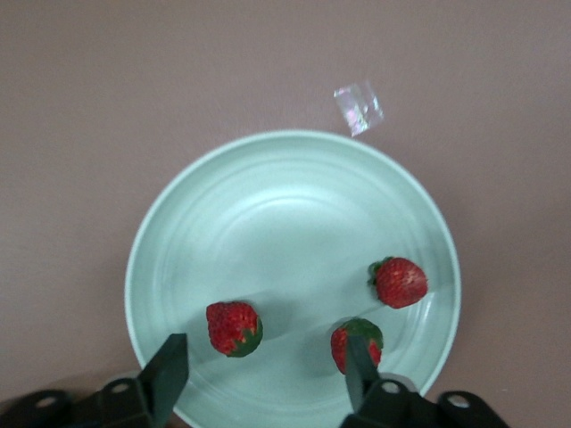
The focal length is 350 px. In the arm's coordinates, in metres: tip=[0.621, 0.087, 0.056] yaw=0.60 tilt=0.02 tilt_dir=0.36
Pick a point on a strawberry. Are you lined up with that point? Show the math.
Strawberry: at (235, 325)
Where the gripper would land: (270, 304)
Error right in the picture ≈ -0.020 m
Error up in the picture ≈ -0.004 m
Picture right, in the arm's axes = (cos(yaw), sin(yaw)) = (cos(0.60), sin(0.60)) = (0.825, 0.565)
Picture up, in the arm's axes = (-sin(yaw), cos(yaw)) = (-0.565, 0.825)
Move = error right × picture right + error up × picture up = -0.020 × (0.825, 0.565) + (-0.004) × (-0.565, 0.825) = (-0.014, -0.015) m
New position = tip + move = (0.621, 0.087) + (-0.014, -0.015) = (0.607, 0.072) m
Distance to move = √((-0.014)² + (-0.015)²) = 0.021 m
Lined up (within 0.02 m)? 0.021 ≥ 0.02, so no
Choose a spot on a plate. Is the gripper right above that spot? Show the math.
Plate: at (277, 222)
Where the gripper would land: (270, 304)
Error right in the picture ≈ 0.005 m
Error up in the picture ≈ 0.053 m
Picture right, in the arm's axes = (cos(yaw), sin(yaw)) = (cos(0.60), sin(0.60)) = (0.825, 0.565)
Picture up, in the arm's axes = (-sin(yaw), cos(yaw)) = (-0.565, 0.825)
Move = error right × picture right + error up × picture up = 0.005 × (0.825, 0.565) + 0.053 × (-0.565, 0.825) = (-0.026, 0.047) m
New position = tip + move = (0.621, 0.087) + (-0.026, 0.047) = (0.595, 0.134) m
Distance to move = √((-0.026)² + 0.047²) = 0.054 m
Lined up (within 0.02 m)? 0.054 ≥ 0.02, so no
